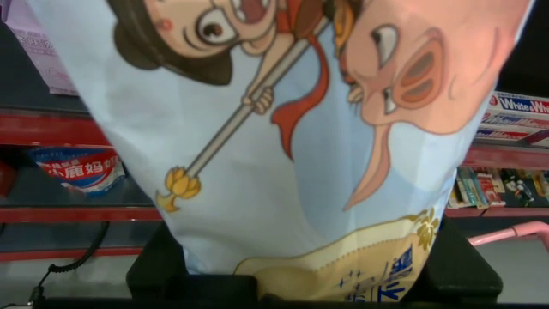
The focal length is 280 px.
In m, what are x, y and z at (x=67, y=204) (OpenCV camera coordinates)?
(-0.480, 0.120, 0.667)

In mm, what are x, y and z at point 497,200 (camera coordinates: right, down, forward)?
(804, 164, 989)

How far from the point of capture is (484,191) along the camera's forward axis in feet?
3.221

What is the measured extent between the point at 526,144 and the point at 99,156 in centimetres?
84.5

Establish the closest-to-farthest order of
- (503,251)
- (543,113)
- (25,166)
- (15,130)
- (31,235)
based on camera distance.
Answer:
(15,130)
(543,113)
(25,166)
(31,235)
(503,251)

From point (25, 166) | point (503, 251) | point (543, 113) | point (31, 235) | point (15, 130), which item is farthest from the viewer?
point (503, 251)

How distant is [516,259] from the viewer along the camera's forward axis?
1320 mm

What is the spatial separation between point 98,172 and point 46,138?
0.320 m

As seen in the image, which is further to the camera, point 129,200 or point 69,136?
point 129,200

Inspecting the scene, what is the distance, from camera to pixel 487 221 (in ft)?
3.489

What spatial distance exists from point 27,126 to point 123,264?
84.9cm

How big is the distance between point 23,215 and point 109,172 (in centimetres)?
21.8

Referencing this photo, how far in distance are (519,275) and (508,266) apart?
6.1 centimetres

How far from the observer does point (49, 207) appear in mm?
656

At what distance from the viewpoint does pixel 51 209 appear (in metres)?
0.657

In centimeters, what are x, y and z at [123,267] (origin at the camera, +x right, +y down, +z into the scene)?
(-52.7, 40.8, 101.4)

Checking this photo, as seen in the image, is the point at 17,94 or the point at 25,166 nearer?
the point at 17,94

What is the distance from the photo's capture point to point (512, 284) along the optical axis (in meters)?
1.262

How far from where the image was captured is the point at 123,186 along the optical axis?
2.337ft

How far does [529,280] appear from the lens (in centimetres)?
129.2

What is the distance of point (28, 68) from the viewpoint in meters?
0.347

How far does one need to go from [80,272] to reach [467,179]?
1.387 m

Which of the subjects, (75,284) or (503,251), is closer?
(75,284)
